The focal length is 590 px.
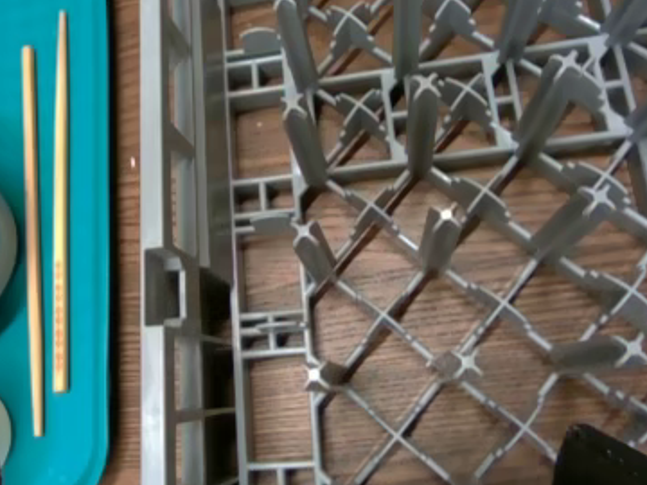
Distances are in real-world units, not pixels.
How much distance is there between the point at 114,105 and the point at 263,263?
140 millimetres

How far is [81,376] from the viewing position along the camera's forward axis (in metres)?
0.306

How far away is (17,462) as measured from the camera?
0.300 m

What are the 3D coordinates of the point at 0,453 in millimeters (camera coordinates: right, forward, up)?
(-172, 296, -113)

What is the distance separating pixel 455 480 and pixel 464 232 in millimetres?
117

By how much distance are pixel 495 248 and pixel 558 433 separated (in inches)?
3.52

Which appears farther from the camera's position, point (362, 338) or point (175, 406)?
point (362, 338)

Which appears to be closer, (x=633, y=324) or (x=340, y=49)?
(x=633, y=324)

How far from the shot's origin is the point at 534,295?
0.289m

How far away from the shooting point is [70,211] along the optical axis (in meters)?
0.331

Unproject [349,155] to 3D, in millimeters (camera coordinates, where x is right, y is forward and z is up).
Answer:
(14, 319, 47)

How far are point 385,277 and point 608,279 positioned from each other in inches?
3.89

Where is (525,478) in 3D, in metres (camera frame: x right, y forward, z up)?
(0.090, 0.268, -0.105)

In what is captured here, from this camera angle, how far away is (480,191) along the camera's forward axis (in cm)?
27.6

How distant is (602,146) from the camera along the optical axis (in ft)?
0.981

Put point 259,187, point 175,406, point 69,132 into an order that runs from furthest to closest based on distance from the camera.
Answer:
point 69,132 → point 259,187 → point 175,406

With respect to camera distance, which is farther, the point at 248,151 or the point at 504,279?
the point at 248,151

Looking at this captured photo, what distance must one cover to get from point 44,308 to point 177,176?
12.6 centimetres

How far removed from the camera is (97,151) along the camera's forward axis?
33.6 centimetres

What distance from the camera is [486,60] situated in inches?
12.16

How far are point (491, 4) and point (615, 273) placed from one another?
0.161 m

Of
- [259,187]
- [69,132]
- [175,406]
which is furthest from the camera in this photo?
[69,132]

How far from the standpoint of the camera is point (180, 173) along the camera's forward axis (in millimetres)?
263
